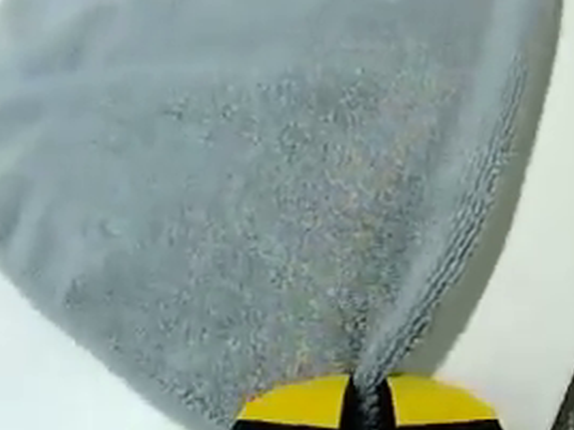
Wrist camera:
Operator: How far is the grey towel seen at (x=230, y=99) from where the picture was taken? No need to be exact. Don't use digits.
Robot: Seventeen centimetres.
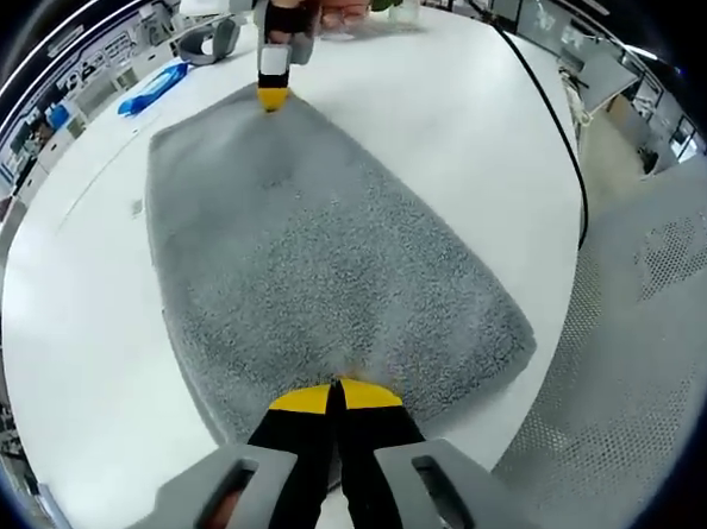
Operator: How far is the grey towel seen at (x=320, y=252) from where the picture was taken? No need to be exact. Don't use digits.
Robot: Fourteen centimetres.
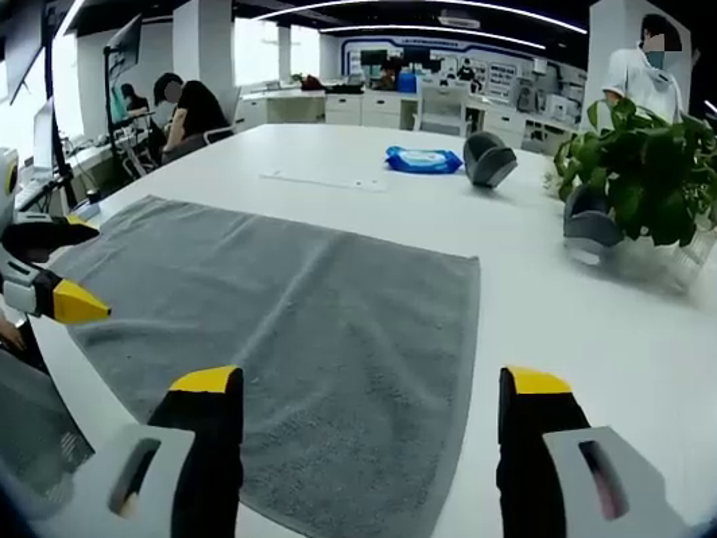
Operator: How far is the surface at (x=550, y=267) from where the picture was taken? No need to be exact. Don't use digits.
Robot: Thirty-four centimetres.
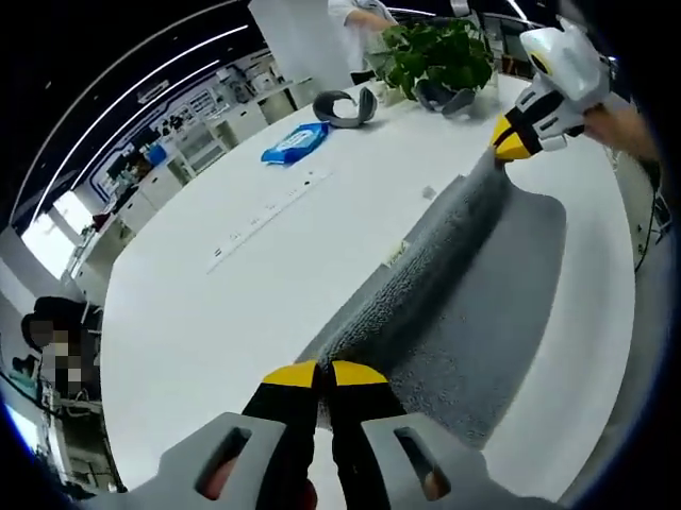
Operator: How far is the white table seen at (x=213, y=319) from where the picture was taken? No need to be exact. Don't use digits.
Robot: Twenty-seven centimetres.
